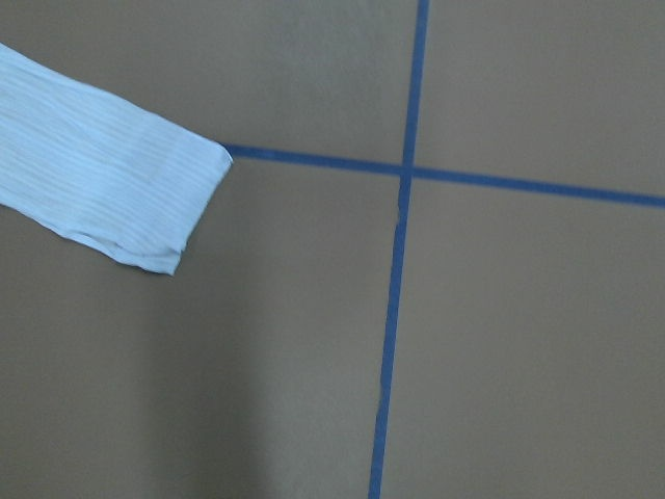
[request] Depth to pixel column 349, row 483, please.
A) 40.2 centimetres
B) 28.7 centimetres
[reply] A)
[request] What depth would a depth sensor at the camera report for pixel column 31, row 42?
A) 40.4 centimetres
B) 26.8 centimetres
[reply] A)
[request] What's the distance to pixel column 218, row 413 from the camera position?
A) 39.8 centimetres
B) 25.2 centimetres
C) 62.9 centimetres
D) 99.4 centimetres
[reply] A)
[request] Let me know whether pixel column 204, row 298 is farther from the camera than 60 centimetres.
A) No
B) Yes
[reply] A)
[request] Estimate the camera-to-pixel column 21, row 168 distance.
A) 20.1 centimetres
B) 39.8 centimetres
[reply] B)
